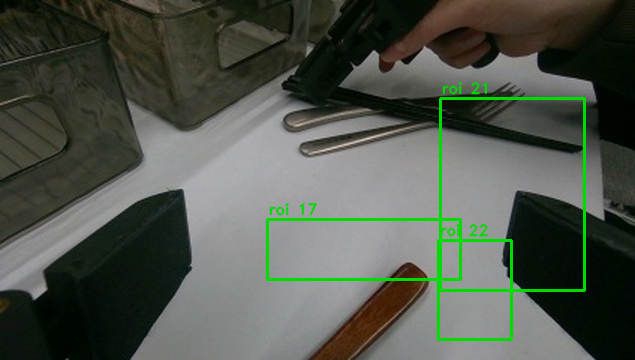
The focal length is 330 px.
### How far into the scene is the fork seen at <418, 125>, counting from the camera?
25.3 centimetres

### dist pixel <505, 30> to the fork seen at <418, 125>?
8.2 centimetres

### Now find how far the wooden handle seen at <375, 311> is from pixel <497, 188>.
13.3 centimetres

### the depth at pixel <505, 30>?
21.3 centimetres

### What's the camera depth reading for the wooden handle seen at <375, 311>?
14.7 centimetres

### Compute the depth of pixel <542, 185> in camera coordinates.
22.7 centimetres

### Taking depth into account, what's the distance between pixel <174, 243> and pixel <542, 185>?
24.4 centimetres

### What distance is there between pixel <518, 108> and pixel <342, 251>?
23.5 centimetres

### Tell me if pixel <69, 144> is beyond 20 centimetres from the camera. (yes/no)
no

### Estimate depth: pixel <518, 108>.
29.6 centimetres

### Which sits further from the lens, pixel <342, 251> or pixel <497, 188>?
pixel <497, 188>

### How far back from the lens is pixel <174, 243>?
7.6 centimetres

